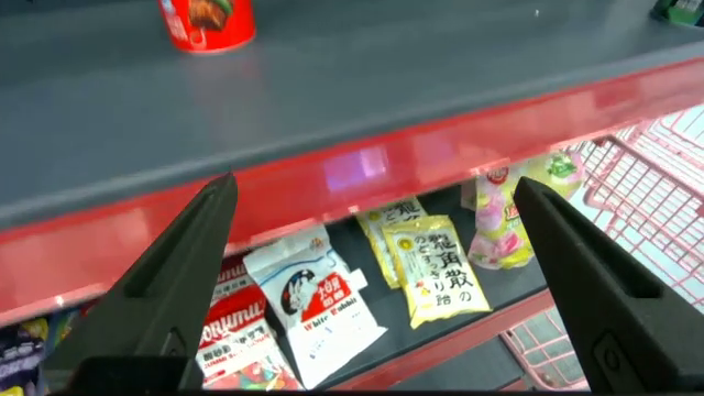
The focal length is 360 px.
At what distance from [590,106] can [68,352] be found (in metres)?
0.299

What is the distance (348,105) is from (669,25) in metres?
0.303

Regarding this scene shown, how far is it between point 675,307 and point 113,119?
0.259 metres

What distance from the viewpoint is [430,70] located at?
0.249 metres

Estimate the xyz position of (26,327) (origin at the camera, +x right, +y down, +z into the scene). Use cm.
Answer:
(-47.1, 17.6, 51.9)

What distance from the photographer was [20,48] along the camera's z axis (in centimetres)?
28.5

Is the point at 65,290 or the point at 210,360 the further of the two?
the point at 210,360

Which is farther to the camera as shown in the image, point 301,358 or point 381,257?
point 381,257

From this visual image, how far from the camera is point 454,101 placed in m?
0.220

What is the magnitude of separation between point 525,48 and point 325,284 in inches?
15.78

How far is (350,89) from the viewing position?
0.757 feet

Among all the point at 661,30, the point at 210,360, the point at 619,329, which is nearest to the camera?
the point at 619,329

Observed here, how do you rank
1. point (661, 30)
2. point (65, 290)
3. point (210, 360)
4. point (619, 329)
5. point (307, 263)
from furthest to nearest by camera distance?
1. point (307, 263)
2. point (210, 360)
3. point (661, 30)
4. point (65, 290)
5. point (619, 329)

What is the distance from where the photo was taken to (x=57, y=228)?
16.1 cm

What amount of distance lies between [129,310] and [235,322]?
18.37 inches

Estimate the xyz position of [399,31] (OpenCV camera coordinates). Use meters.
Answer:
(0.040, -0.146, 0.301)

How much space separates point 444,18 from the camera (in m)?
0.324

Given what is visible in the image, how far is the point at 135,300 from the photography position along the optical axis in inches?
2.99

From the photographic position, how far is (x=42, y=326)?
51.9 cm

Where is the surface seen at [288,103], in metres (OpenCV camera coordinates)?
(-0.039, -0.062, 0.220)

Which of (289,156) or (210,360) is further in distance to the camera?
(210,360)

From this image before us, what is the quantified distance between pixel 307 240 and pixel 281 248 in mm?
45

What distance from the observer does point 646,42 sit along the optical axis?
0.925 feet
